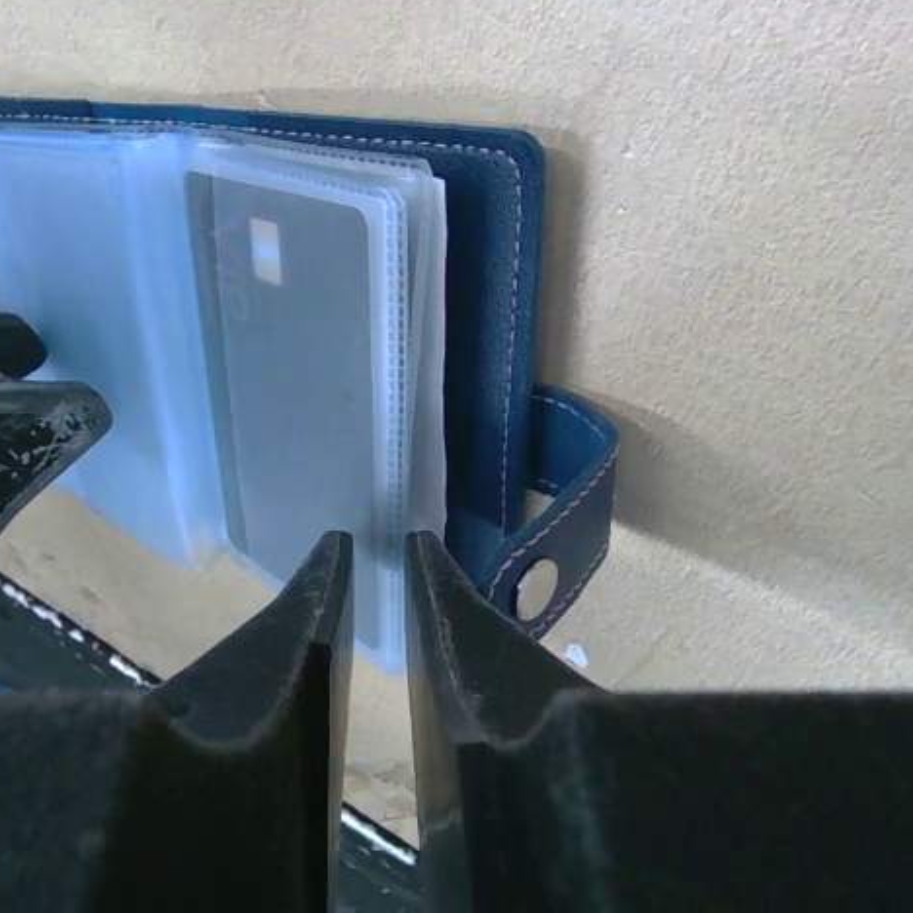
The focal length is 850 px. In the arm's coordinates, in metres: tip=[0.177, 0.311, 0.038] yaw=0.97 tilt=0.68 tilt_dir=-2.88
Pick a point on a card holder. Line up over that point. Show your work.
Card holder: at (527, 436)
Going straight down, the gripper lands at: (388, 535)
Gap right in the picture ≈ 0.018 m
Gap up in the picture ≈ 0.017 m
Picture right, in the arm's axes = (cos(yaw), sin(yaw)) = (cos(0.97), sin(0.97)) = (0.565, 0.825)
Picture up, in the arm's axes = (-sin(yaw), cos(yaw)) = (-0.825, 0.565)
Move = gap right * picture right + gap up * picture up = 0.018 * (0.565, 0.825) + 0.017 * (-0.825, 0.565) = (-0.004, 0.024) m
Goal = tip + move = (0.177, 0.311) + (-0.004, 0.024) = (0.173, 0.335) m
Length of the move = sqrt((-0.004)^2 + 0.024^2) = 0.024 m
Already lined up (within 0.02 m)? 0.024 >= 0.02, so no
